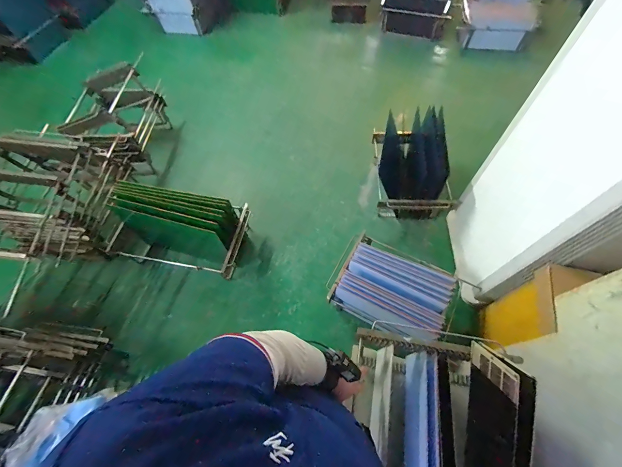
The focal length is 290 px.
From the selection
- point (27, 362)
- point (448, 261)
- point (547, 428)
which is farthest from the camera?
point (448, 261)

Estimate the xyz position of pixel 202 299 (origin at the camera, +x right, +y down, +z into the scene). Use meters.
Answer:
(-0.609, 0.367, 1.615)

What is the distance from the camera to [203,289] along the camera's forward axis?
1627mm

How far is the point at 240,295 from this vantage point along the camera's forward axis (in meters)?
1.586

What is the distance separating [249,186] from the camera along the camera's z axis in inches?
86.91

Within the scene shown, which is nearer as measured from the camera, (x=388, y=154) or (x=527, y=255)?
(x=527, y=255)

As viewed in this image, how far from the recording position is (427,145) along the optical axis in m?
1.557

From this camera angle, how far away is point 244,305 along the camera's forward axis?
1545 millimetres

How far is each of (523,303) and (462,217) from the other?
616 millimetres

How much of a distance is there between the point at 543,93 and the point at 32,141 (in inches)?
92.50

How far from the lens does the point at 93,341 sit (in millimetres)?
1262

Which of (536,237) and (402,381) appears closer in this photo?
(402,381)

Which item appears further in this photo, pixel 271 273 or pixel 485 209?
pixel 271 273

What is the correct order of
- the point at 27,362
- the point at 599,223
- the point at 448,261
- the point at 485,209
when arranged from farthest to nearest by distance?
the point at 448,261 → the point at 485,209 → the point at 27,362 → the point at 599,223

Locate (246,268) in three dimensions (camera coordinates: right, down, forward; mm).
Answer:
(-370, 201, 1650)

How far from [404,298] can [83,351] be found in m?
1.390

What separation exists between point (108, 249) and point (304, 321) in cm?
118.2

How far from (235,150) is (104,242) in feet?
3.532

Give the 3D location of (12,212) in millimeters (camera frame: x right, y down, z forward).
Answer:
(-1537, -106, 1485)

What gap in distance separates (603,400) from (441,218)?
1.240m

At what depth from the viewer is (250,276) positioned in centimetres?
162.9

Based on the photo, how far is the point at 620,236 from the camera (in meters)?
0.814

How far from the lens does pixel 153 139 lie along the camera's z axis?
1.949m
